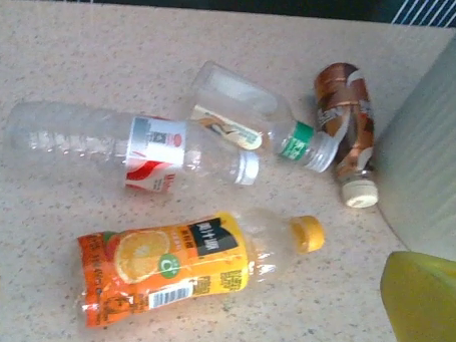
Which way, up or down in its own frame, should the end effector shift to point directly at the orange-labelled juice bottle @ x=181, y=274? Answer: Down.
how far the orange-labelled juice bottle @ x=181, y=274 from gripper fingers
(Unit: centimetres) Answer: Roughly 20 centimetres.
